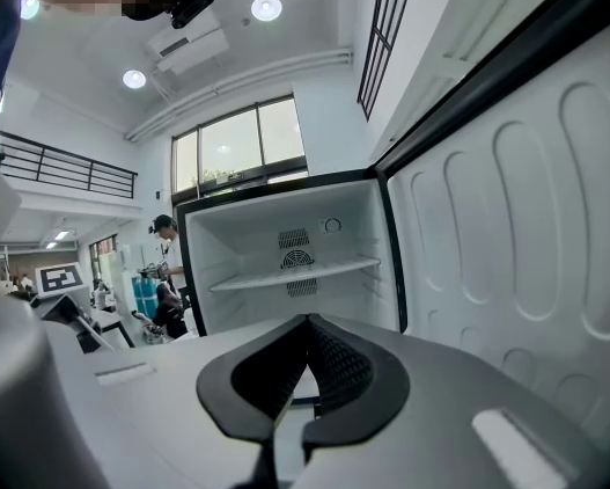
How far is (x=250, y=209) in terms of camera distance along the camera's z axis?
0.333m

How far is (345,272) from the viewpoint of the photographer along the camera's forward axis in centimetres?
49.6

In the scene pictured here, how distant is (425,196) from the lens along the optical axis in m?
0.176

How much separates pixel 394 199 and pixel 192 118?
5.248m

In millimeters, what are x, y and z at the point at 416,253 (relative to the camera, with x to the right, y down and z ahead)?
(148, 13, 210)

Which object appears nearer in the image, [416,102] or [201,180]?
[416,102]

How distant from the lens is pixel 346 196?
34.7 centimetres

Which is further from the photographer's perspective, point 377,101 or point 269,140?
point 269,140

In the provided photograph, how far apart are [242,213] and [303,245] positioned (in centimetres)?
20.5

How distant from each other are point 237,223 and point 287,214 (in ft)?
0.461

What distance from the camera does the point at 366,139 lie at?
2.801 metres

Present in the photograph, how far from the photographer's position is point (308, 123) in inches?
117.00

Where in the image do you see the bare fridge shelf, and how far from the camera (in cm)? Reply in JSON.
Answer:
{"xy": [293, 275], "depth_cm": 35.5}

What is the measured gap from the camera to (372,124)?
2364 millimetres

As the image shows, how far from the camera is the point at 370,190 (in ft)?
0.983

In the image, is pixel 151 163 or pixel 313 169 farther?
pixel 151 163

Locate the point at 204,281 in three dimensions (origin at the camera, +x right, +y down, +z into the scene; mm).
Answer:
(-200, 75, 320)

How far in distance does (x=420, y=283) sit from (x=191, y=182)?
4702 mm
